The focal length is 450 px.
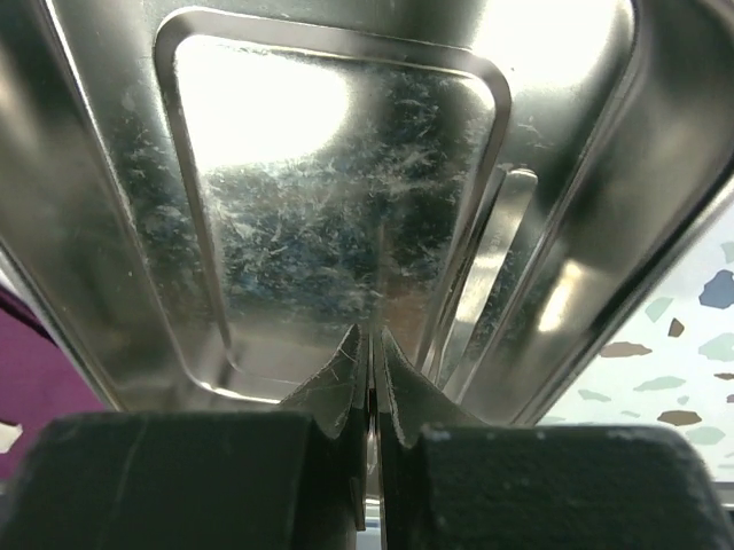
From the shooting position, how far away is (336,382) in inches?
3.77

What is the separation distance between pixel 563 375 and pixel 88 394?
0.880ft

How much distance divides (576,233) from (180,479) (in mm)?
134

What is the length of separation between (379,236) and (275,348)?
3.48 inches

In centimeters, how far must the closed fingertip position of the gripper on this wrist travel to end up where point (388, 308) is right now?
3.2

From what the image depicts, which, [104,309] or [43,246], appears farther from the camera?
[104,309]

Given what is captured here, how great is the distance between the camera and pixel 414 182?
5.34 inches

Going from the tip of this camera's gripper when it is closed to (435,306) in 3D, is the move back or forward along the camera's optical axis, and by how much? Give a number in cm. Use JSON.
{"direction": "forward", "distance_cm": 2.7}

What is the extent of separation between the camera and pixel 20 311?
208 mm

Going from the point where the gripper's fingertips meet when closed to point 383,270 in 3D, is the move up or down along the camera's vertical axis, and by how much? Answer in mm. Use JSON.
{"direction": "up", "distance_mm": 22}

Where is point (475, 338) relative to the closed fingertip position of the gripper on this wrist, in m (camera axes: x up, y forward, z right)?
(-0.006, 0.040, 0.043)

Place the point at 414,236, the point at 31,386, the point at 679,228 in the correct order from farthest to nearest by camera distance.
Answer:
the point at 31,386 > the point at 414,236 > the point at 679,228

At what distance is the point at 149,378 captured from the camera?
203mm

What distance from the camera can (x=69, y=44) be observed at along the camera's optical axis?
0.115 m

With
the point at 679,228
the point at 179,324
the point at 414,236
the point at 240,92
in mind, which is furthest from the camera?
the point at 179,324

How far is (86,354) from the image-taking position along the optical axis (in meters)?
0.150

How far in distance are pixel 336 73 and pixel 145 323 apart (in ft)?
0.453

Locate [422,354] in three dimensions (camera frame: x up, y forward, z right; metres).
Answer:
(-0.032, 0.202, 0.021)

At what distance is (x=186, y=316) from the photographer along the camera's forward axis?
0.200 m

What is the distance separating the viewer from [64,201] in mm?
137

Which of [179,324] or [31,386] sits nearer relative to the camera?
[179,324]

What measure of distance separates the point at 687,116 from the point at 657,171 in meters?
0.012

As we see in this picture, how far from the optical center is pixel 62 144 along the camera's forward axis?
128mm

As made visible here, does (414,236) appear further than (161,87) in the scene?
Yes

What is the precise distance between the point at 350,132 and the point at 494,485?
0.111m

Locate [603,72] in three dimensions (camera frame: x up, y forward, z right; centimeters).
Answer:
(5.1, 10.8, 5.5)

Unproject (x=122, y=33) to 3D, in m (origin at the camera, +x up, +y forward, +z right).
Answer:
(0.062, 0.112, -0.064)
